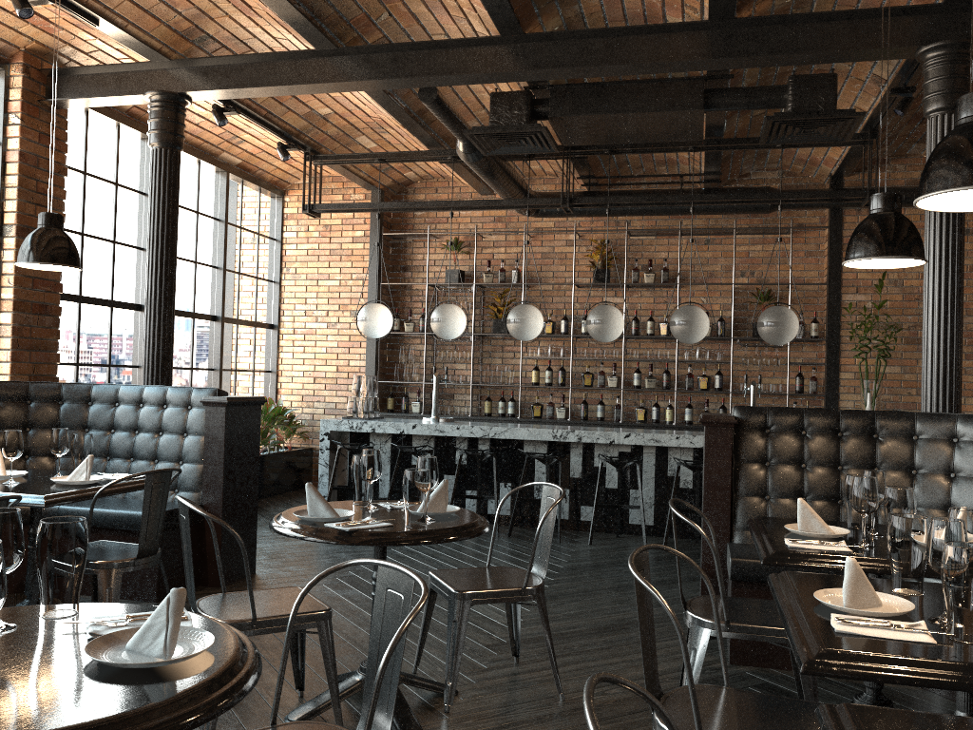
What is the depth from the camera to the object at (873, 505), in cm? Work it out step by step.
Opposite edges: (869, 469), (872, 536)
Physical size across the line of sight: about 25.4 cm
Size in the image = sqrt((872 - 869)^2 + (536 - 469)^2) = 67 px
Focal length: about 840 px
Depth = focal length * physical size / size in the image = 840 * 25.4 / 67 = 318.4 cm
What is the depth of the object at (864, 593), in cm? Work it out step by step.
Opposite edges: (845, 557), (912, 609)
Physical size across the line of sight: about 21.4 cm
Size in the image = sqrt((912 - 845)^2 + (609 - 557)^2) = 85 px
Depth = focal length * physical size / size in the image = 840 * 21.4 / 85 = 211.5 cm
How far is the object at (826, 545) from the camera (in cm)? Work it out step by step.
Opposite edges: (785, 544), (857, 548)
Physical size across the line of sight: about 25.2 cm
Size in the image = sqrt((857 - 785)^2 + (548 - 544)^2) = 72 px
Depth = focal length * physical size / size in the image = 840 * 25.2 / 72 = 294.0 cm
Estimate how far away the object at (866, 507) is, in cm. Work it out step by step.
Opposite edges: (857, 475), (870, 544)
Physical size across the line of sight: about 24.5 cm
Size in the image = sqrt((870 - 857)^2 + (544 - 475)^2) = 70 px
Depth = focal length * physical size / size in the image = 840 * 24.5 / 70 = 294.0 cm
